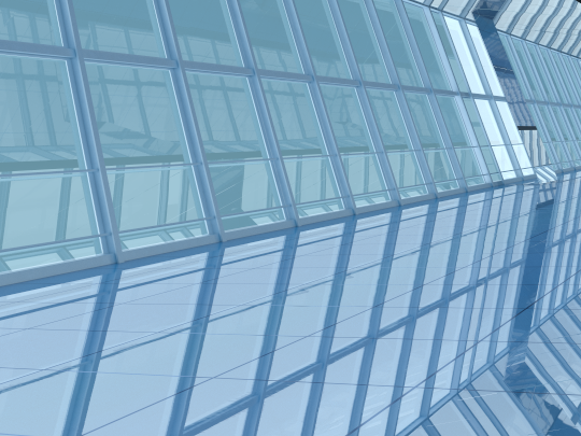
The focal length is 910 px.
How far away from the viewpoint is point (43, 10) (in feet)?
157

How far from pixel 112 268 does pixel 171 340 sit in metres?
4.25

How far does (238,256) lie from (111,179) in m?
35.5

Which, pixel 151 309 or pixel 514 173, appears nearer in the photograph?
pixel 151 309

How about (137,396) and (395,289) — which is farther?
(395,289)

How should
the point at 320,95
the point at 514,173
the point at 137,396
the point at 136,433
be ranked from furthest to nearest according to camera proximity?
the point at 514,173, the point at 320,95, the point at 137,396, the point at 136,433

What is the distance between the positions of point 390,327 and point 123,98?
4015 centimetres

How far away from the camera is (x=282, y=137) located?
38.5 meters

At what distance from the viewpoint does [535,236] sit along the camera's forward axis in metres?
10.4

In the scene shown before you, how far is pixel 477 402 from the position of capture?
13.4ft

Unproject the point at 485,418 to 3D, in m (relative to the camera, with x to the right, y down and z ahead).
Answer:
(0.74, 0.70, 3.86)

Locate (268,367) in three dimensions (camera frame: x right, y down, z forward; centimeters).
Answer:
(-9, 67, 500)

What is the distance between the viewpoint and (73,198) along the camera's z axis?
46.3m

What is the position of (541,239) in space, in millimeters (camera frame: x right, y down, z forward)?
(2608, 233, 10056)

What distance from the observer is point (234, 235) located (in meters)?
12.6

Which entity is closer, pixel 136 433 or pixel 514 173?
pixel 136 433

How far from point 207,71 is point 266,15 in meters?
27.9

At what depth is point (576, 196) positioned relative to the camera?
17.0 meters

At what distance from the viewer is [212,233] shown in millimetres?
12321

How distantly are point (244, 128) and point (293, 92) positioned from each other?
272 centimetres

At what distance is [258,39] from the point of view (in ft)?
132

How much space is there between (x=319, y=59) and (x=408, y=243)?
28743mm

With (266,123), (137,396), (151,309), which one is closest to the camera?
(137,396)
